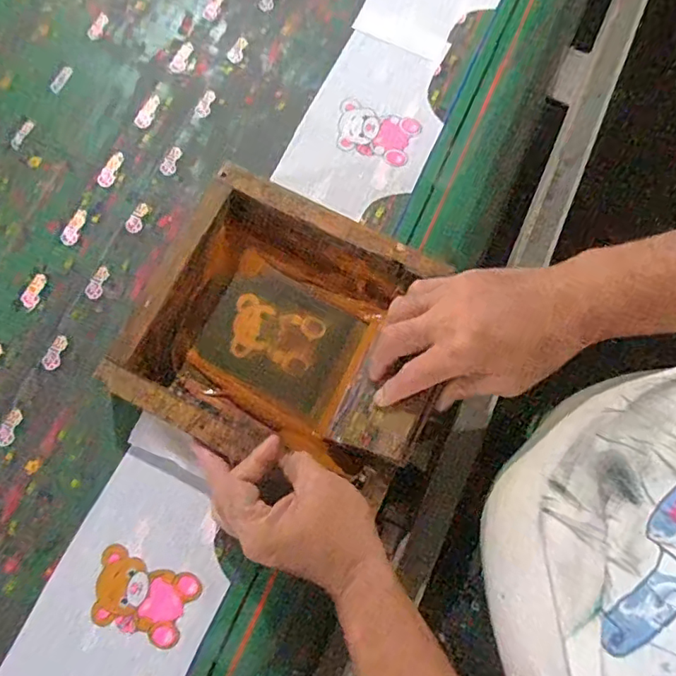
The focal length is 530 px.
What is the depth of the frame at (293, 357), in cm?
48.0
